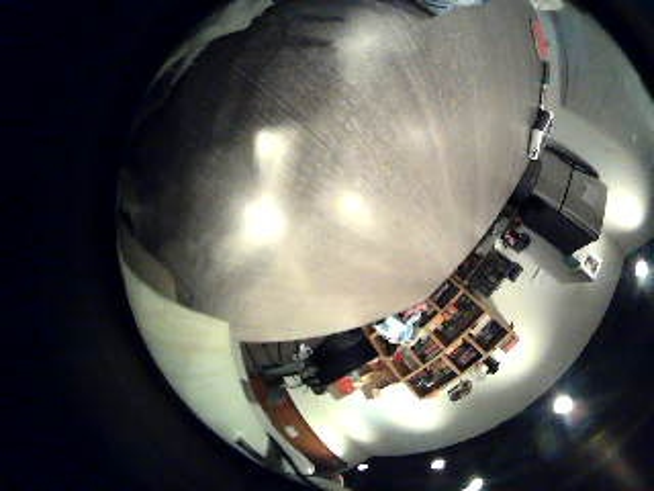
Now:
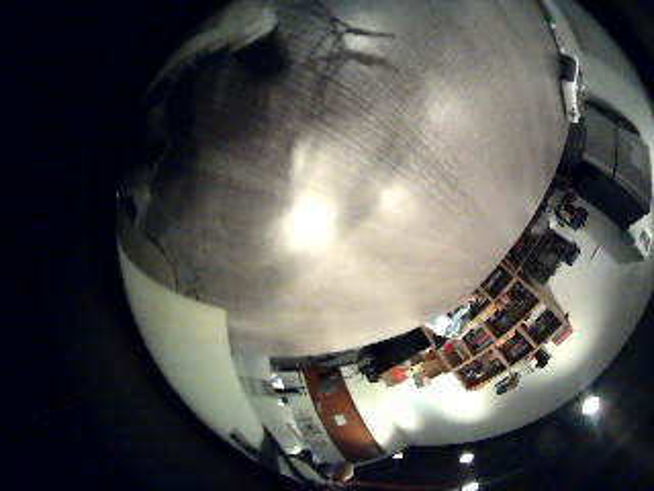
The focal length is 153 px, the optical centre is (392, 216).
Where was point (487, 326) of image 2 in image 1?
[435, 335]
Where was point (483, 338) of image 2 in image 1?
[432, 347]
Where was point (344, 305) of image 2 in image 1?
[392, 249]
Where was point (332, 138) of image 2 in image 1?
[457, 117]
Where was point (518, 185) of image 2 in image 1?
[493, 189]
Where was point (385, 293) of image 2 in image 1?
[417, 245]
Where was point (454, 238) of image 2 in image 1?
[461, 211]
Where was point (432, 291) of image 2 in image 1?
[431, 261]
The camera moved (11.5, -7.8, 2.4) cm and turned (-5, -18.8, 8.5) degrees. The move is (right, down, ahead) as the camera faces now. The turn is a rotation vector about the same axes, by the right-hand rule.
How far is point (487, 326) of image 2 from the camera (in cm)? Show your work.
Same point in image 1: (435, 335)
Lens distortion: too large to triangulate
Depth ≈ 138.1 cm
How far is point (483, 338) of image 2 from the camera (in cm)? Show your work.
Same point in image 1: (432, 347)
Lens distortion: too large to triangulate
Depth ≈ 137.6 cm
